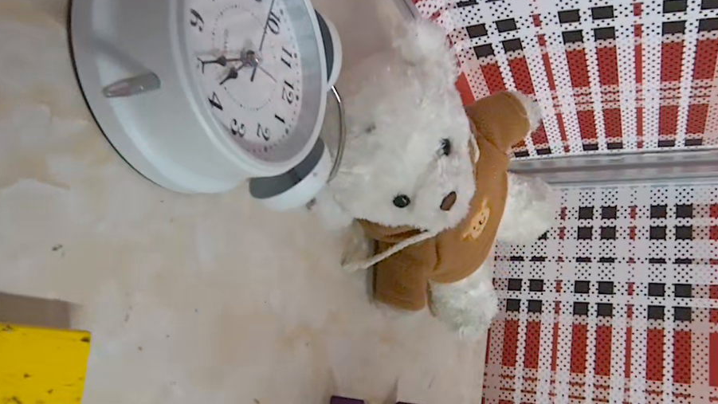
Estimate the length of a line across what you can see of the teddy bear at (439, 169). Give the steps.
True size ≈ 17.1 cm
Edge pixels: (371, 282), (482, 99)
Size in the image = √((482 - 371)² + (282 - 99)²) = 214 px
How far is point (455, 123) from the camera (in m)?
0.37
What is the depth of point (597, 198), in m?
0.82
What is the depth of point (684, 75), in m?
0.61
